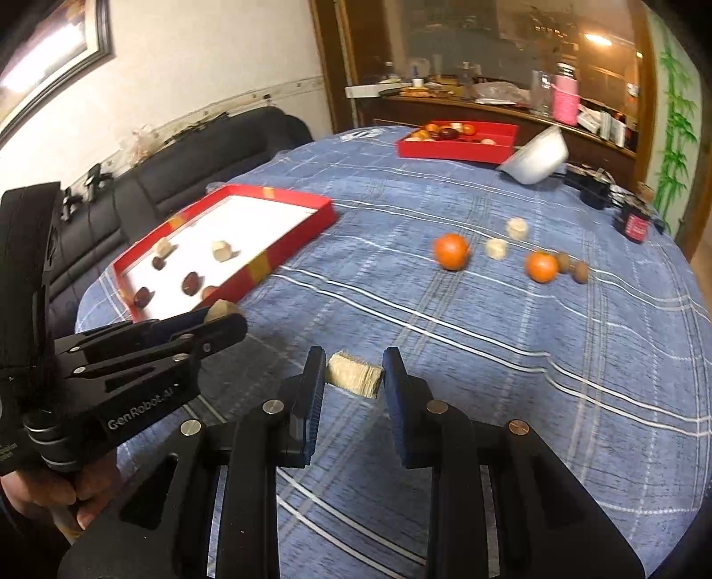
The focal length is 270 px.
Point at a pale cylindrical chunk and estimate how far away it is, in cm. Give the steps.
Position in the image: (354, 375)
Edge pixels: (347, 391), (360, 359)
Apparent size = √((360 - 347)² + (391 - 359)²) = 35 px
Real size ≈ 1.5 cm
Depth = focal length × real size / apparent size = 270 × 1.5 / 35 = 11.6 cm
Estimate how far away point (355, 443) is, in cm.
14.5
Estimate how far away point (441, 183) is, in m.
0.382
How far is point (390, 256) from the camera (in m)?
0.269
